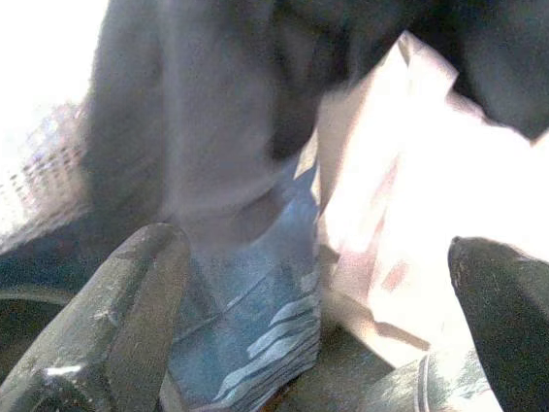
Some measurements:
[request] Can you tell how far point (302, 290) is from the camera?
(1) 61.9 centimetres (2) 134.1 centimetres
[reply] 1
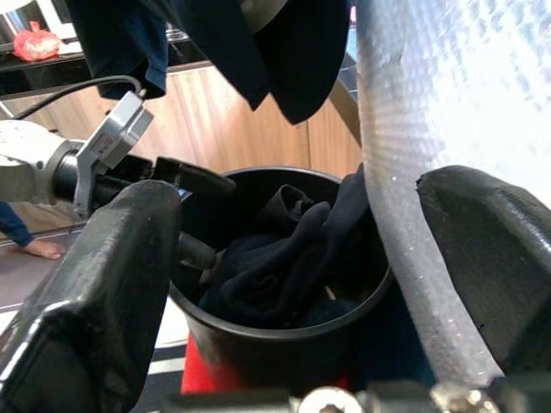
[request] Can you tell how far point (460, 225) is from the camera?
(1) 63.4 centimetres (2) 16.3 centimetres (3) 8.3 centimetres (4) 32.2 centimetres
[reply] 3
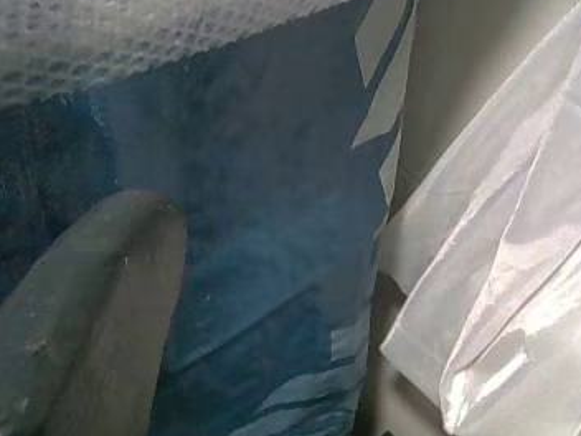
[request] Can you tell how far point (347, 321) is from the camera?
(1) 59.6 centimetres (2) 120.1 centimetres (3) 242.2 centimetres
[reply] 1
